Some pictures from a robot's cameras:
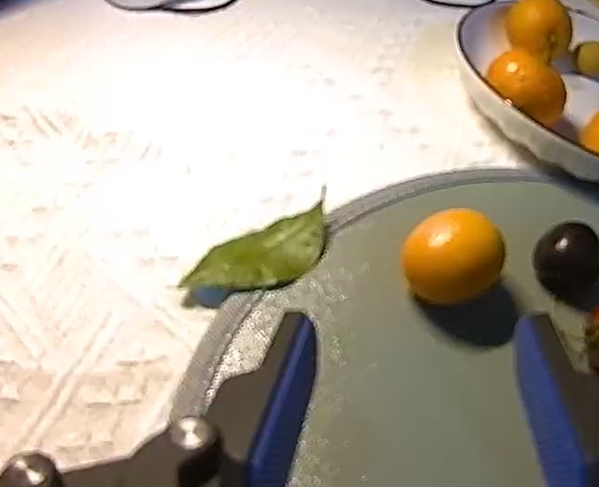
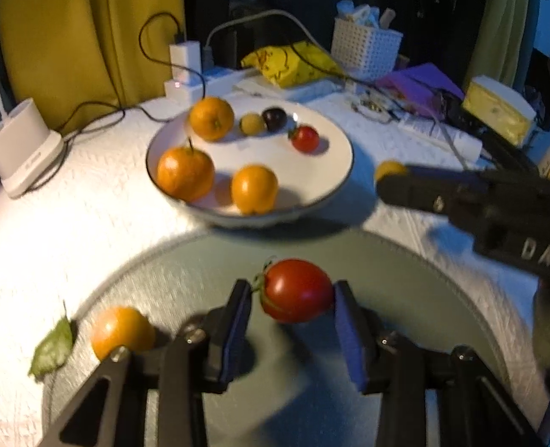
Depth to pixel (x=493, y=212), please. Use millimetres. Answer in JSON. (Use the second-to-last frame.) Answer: {"answer_mm": 232}
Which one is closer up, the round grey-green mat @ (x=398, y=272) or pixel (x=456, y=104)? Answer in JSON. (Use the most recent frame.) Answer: {"answer": "round grey-green mat @ (x=398, y=272)"}
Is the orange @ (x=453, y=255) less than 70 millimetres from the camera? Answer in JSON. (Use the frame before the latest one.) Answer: {"answer": false}
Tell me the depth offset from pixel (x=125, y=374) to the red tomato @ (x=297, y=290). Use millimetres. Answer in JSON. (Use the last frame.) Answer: {"answer_mm": 48}
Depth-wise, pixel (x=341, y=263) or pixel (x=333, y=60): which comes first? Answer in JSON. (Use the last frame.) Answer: {"answer": "pixel (x=341, y=263)"}
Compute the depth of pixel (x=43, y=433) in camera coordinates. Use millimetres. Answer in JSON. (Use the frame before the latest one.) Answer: {"answer_mm": 150}
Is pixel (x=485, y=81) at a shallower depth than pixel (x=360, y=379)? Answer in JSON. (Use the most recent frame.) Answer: {"answer": false}
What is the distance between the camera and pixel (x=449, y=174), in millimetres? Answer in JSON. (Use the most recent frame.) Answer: {"answer_mm": 127}
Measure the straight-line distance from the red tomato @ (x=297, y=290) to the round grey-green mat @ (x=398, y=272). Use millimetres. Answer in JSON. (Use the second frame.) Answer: {"answer_mm": 97}
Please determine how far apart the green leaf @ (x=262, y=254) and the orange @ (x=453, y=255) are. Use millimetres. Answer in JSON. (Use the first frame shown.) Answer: {"answer_mm": 68}
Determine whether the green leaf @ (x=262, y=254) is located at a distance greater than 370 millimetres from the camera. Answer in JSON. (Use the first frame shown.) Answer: {"answer": false}
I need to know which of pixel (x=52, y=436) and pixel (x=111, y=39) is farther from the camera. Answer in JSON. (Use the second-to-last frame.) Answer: {"answer": "pixel (x=111, y=39)"}
